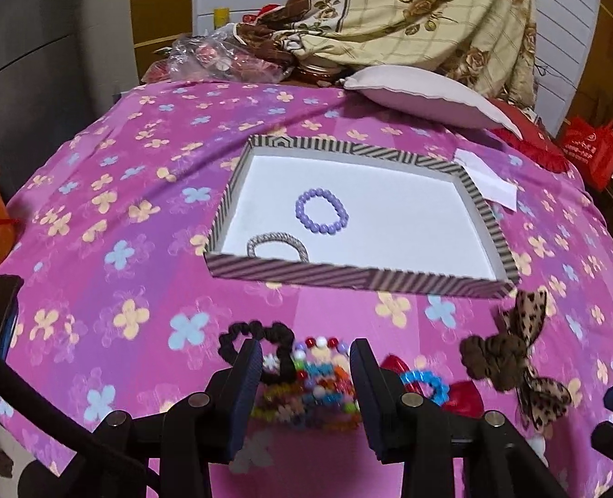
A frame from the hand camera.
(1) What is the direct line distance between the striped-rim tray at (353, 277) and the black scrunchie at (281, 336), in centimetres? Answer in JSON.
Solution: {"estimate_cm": 8.4}
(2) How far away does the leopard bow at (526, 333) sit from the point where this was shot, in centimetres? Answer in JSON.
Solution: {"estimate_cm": 20.5}
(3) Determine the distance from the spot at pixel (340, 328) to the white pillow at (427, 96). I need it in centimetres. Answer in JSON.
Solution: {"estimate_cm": 49.9}
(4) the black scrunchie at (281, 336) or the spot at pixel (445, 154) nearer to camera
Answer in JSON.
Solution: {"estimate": "black scrunchie at (281, 336)"}
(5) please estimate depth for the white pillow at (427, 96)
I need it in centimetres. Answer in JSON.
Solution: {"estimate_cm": 47.8}
